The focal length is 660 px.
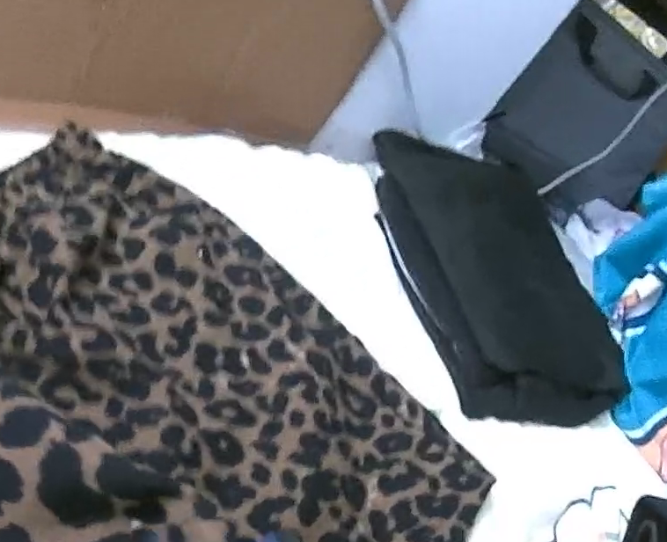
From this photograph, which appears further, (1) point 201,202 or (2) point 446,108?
(2) point 446,108

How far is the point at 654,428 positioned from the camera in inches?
23.73

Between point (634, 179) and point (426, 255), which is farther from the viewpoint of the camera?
point (634, 179)

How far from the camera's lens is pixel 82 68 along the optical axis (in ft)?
1.60

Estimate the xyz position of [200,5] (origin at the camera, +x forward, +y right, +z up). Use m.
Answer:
(0.482, -0.096, 0.216)

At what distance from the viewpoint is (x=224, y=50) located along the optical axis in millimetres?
524

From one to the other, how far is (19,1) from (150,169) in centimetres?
17.8

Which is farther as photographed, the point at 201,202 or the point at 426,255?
the point at 426,255

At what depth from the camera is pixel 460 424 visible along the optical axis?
18.06 inches

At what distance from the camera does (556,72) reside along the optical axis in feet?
2.93

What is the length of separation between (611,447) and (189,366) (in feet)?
1.41

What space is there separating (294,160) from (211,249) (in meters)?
0.17

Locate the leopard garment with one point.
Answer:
[40,334]

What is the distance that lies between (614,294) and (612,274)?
0.072ft

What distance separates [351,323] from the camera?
474mm

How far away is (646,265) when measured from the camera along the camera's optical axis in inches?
24.77

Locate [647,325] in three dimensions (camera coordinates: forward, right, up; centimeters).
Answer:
(60.7, 32.3, -4.1)

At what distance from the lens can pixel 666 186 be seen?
25.20 inches
